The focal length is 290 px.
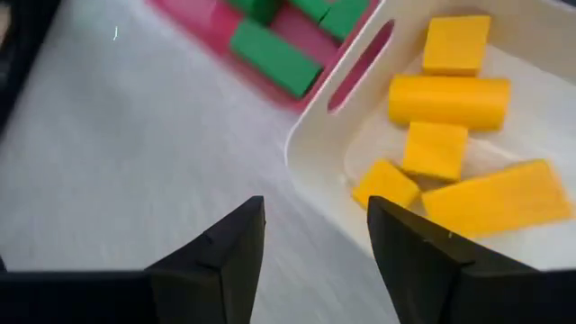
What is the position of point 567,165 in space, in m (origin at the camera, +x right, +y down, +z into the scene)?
(0.155, 0.001, 0.159)

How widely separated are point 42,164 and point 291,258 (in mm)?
424

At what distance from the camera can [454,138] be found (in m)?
0.16

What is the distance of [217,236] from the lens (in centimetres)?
7.4

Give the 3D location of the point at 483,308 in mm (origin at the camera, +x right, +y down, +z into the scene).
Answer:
(35, 26, 52)

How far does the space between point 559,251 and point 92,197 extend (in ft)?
1.48

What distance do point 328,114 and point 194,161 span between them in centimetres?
16.9

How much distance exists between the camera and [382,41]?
17.3 cm

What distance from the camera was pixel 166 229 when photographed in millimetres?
304

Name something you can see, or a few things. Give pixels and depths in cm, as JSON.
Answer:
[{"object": "white tray", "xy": [310, 135], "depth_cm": 16.7}]

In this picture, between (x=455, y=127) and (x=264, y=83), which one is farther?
(x=264, y=83)

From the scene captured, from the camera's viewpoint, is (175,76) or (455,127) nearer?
(455,127)

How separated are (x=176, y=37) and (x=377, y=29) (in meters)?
0.24

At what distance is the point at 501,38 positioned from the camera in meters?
0.17

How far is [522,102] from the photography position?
0.17m

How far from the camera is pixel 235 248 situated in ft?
0.24

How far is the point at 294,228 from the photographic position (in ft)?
0.78

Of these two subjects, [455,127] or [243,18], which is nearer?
[455,127]
